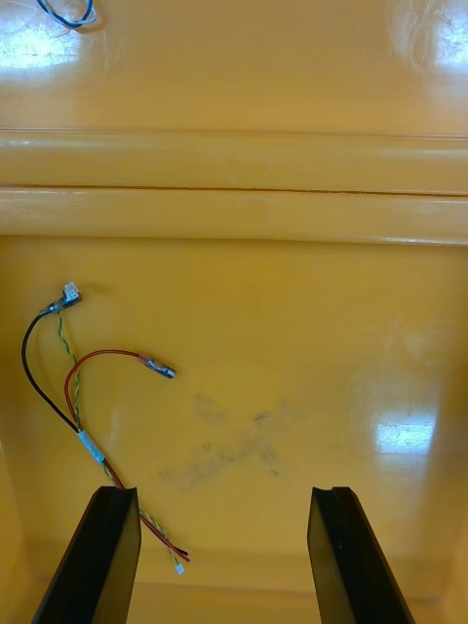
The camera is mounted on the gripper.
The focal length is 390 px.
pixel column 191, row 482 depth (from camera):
9.5 inches
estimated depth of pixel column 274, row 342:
8.1 inches
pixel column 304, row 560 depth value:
10.5 inches
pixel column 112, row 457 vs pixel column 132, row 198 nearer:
pixel column 132, row 198
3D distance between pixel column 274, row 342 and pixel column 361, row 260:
2.4 inches
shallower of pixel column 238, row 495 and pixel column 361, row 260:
pixel column 361, row 260
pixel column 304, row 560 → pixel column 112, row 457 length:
6.0 inches
